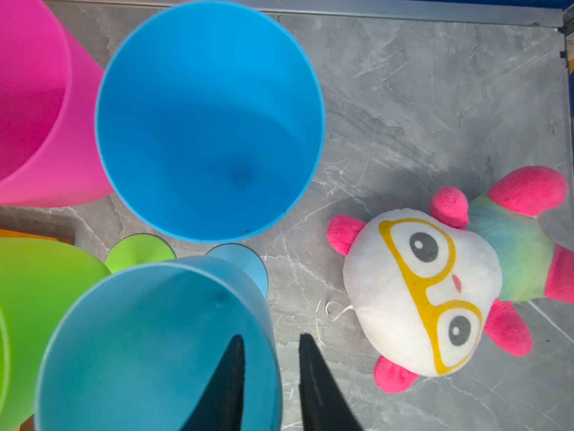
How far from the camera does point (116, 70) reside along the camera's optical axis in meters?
0.083

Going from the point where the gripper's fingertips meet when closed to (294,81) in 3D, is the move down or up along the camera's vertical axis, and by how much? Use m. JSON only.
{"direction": "up", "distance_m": 0.102}

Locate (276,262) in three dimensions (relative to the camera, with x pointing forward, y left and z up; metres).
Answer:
(0.249, 0.012, -0.044)

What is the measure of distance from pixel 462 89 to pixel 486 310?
219 mm

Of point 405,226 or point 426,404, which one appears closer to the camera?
point 405,226

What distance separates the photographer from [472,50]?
28.1 centimetres

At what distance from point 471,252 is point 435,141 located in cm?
13.0

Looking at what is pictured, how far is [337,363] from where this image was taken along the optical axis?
0.252 metres

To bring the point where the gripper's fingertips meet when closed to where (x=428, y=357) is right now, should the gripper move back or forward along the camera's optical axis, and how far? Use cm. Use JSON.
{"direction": "forward", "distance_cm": 9.0}

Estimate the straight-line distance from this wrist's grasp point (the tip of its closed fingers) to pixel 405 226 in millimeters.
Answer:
152

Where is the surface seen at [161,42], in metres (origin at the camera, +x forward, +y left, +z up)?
(0.090, 0.050, 0.064)

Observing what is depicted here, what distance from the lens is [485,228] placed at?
0.211 m

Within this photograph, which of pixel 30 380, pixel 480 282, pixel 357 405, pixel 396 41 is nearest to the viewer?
pixel 30 380

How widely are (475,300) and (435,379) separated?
0.123 m

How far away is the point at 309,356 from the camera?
0.264ft

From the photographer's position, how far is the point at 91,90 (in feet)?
0.302

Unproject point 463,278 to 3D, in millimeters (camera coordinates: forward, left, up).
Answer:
(187, -128, -43)

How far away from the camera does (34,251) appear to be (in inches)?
4.00

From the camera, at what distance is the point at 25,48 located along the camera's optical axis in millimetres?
109

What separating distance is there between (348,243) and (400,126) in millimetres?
140

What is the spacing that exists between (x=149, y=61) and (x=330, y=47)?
23.3 cm

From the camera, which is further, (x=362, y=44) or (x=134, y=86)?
(x=362, y=44)

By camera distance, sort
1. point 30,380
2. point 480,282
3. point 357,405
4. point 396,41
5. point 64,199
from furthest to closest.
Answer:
point 396,41 → point 357,405 → point 480,282 → point 64,199 → point 30,380

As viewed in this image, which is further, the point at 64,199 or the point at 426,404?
the point at 426,404

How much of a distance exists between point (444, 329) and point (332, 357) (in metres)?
0.113

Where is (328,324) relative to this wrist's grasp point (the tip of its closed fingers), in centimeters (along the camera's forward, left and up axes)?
(15.7, -4.8, -5.6)

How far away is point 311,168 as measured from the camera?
90mm
